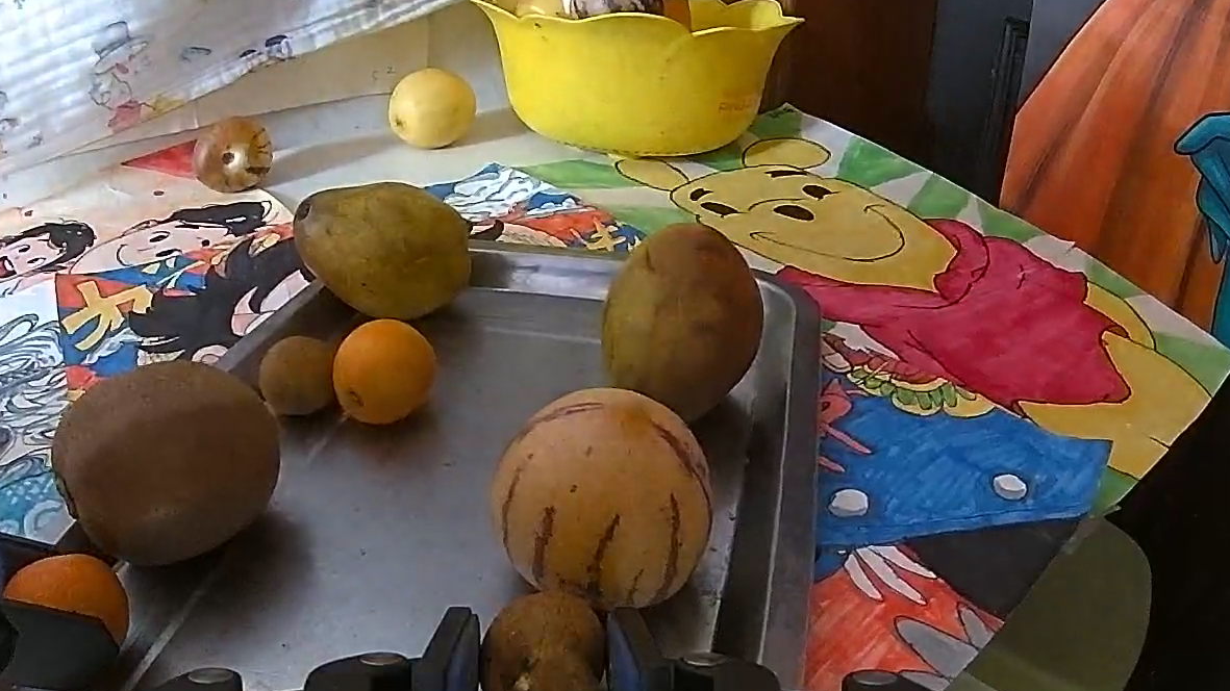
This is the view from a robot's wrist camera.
Q: Which side should I shove the small orange fruit at (385, 364) from, right or left, so it slides out of the frame across the closer side edge?
A: Right
Q: If a ripple spread out evenly in all directions from the camera, which object would it pass second, the small dark round fruit at (547, 645) or the small orange fruit at (385, 364)?
A: The small orange fruit
Q: Dragging both straight at the camera, does the small orange fruit at (385, 364) reach it before the small dark round fruit at (547, 645)?
A: No
